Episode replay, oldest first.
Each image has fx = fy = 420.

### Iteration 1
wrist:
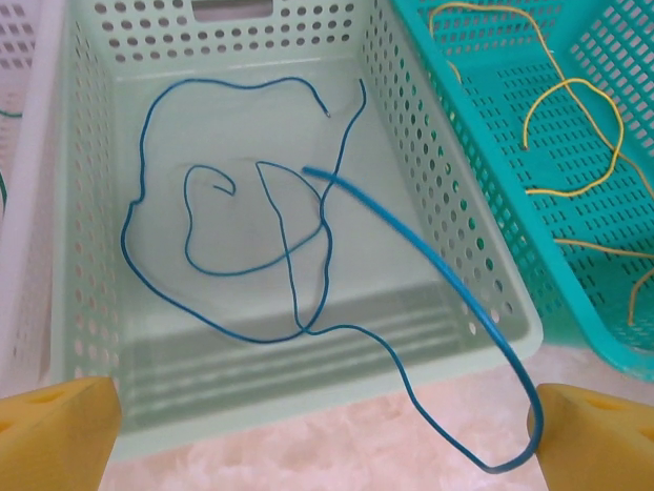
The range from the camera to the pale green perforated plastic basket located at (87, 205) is 26.3 cm.
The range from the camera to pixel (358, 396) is 20.5 cm.
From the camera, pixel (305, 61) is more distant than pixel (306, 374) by 12.2 cm.
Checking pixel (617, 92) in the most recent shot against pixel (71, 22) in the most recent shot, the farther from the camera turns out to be pixel (617, 92) in the most recent shot.

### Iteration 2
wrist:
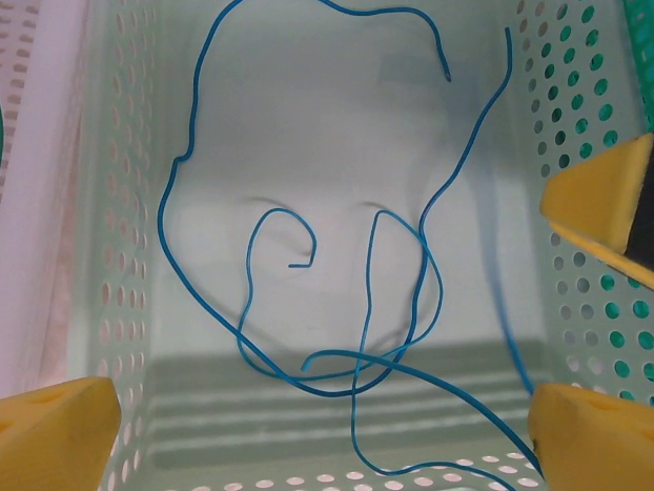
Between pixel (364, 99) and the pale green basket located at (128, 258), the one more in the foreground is the pale green basket located at (128, 258).

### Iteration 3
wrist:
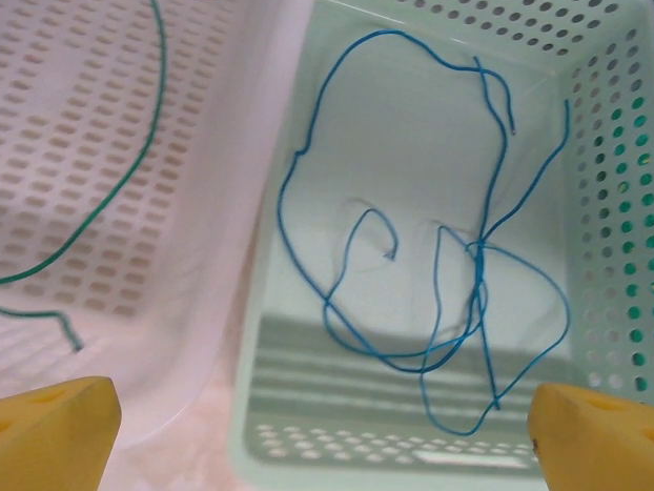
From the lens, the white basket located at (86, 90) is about 25.2 cm away.

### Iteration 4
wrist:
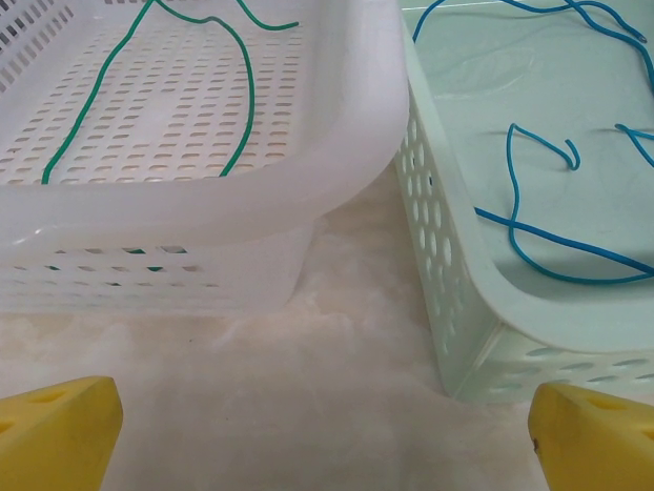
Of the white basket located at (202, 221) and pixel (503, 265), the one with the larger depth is pixel (503, 265).
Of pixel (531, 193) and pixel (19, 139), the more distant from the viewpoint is pixel (19, 139).
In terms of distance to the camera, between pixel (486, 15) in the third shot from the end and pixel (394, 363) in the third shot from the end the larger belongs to pixel (486, 15) in the third shot from the end.
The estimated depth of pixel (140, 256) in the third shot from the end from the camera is 20.3 cm.
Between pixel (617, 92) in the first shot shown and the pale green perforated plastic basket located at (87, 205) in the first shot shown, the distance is 47.3 cm.
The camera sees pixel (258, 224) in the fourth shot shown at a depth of 8.6 cm.
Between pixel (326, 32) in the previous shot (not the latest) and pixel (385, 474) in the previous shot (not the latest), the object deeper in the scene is pixel (326, 32) in the previous shot (not the latest).
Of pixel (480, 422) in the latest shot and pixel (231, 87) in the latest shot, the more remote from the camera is pixel (231, 87) in the latest shot.
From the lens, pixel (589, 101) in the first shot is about 41.7 cm away.
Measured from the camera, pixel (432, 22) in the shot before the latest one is 33.0 cm away.
